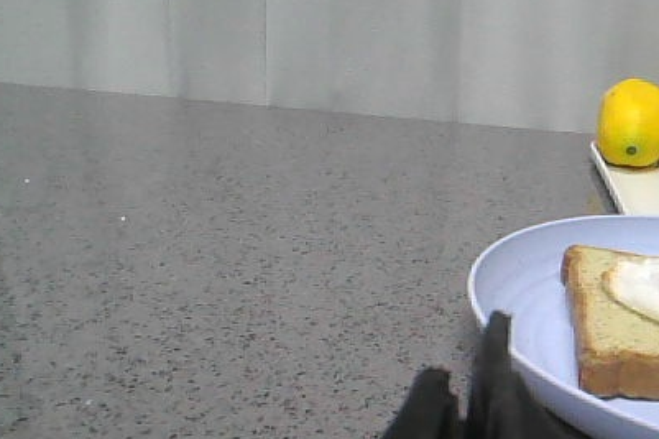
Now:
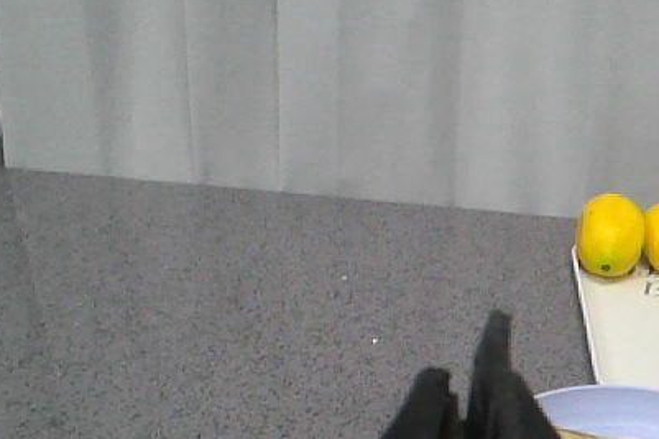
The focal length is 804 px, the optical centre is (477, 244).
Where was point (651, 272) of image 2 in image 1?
out of view
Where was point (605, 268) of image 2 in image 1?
[630, 152]
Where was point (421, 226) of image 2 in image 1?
[422, 134]
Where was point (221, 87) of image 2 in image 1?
out of view
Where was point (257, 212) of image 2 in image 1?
[241, 121]
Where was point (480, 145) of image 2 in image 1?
[486, 50]
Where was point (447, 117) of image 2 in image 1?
[450, 18]
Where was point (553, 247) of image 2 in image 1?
[568, 151]
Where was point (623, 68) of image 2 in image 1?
out of view
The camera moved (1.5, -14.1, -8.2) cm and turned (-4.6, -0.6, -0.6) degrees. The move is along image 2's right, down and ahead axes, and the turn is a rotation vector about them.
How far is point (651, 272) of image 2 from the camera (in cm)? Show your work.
Same point in image 1: out of view, so can't triangulate
Depth ≈ 74.5 cm
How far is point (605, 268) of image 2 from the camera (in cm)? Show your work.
Same point in image 1: (630, 152)
Lens distortion: small
Without the rotation = (630, 152) rotated by (4.6, 0.6, 0.6) degrees = (642, 87)
Shift in y = 87 - 268 = -181 px
Pixels from centre = 87 - 244 = -157 px
Depth = (focal length * move down - pixels from centre * move ahead) / shift = (804 * (-14.1) - (-157) * (-8.2)) / (-181) = (-11336.4 - 1287.4) / (-181) = -12623.8 / (-181) = 69.7 cm
